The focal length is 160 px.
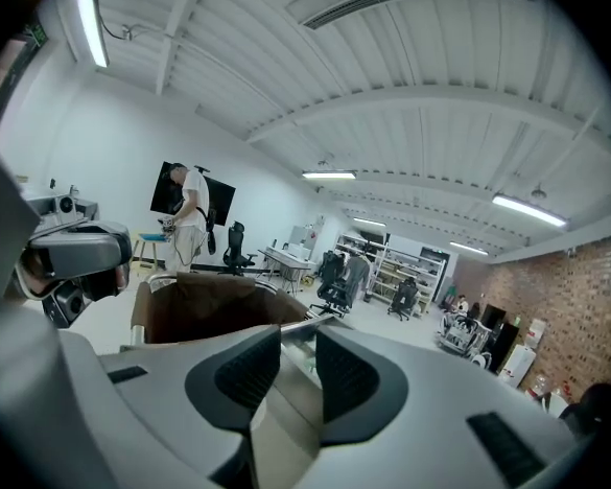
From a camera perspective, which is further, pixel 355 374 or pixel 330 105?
pixel 330 105

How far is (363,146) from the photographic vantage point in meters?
2.116

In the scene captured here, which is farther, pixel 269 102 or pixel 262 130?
pixel 262 130

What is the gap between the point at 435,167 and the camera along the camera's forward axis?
71.87 inches

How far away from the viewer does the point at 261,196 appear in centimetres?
322.0

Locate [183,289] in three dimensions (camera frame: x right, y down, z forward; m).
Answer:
(-0.352, 0.131, 0.374)

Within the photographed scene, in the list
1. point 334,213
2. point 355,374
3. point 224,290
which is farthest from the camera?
point 334,213

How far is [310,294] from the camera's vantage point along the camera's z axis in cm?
337.6

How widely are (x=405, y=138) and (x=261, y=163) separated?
2.628 meters

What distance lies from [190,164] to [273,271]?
9.182 feet

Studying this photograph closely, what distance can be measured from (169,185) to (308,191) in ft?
10.560

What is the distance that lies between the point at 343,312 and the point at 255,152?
11.854ft

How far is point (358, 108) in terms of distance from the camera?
1.222 meters

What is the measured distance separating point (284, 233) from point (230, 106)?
2.893 meters

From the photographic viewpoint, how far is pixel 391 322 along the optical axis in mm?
3054

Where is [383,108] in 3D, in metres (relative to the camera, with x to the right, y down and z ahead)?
(0.744, -1.284, 1.118)

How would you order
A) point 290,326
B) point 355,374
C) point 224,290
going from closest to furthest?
point 355,374 → point 290,326 → point 224,290

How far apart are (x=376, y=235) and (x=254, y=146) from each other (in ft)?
13.360

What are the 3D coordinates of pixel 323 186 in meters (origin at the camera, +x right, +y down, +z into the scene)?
(0.516, -1.675, 4.367)

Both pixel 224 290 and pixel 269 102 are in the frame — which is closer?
pixel 224 290

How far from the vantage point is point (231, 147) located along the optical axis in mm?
2459

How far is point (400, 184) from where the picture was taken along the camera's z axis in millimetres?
2403

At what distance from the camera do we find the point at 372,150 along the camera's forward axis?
2142 millimetres
